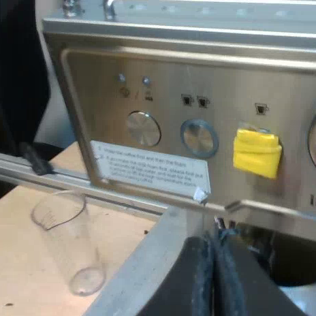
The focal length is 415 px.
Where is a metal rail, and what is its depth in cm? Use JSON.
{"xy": [53, 175], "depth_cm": 65.4}
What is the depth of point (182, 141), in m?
0.202
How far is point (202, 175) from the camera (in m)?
0.209
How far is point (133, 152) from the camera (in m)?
0.219
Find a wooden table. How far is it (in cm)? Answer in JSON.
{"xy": [12, 272], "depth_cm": 51.3}
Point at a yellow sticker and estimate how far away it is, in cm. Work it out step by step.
Position in the image: (256, 152)
Edge pixels: (233, 146), (281, 158)
Apparent span = √((281 - 233)² + (158 - 146)²) = 49 px
Real span ≈ 2.2 cm
Distance = focal length · real span / apparent span = 415 · 2.2 / 49 = 18.6 cm
